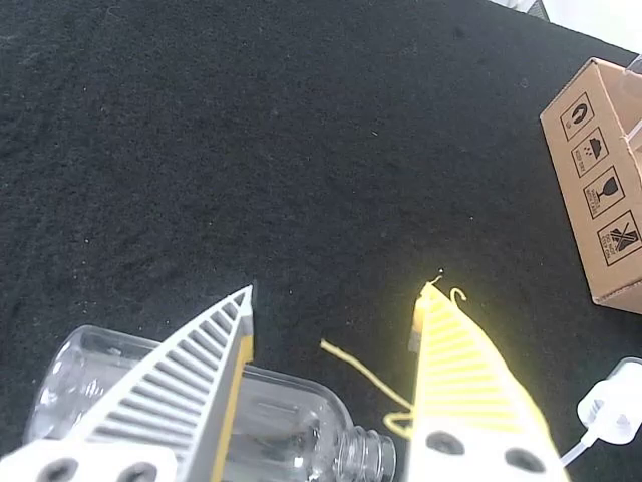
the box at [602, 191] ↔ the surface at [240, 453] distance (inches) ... 9.2
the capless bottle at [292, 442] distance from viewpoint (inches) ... 6.6
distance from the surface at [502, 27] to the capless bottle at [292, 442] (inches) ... 14.9
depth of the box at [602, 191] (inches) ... 10.1
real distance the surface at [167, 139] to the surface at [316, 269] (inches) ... 4.1
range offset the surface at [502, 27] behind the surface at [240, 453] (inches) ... 9.0
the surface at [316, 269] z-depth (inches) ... 8.5
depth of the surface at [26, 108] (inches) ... 8.9
